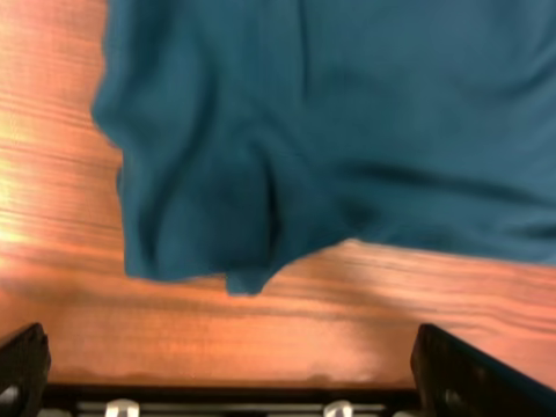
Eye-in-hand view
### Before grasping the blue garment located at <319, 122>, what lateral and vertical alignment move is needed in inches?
2.3in right; 0.5in up.

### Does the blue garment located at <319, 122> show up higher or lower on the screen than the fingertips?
Higher.

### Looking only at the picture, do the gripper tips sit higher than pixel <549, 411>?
Yes.

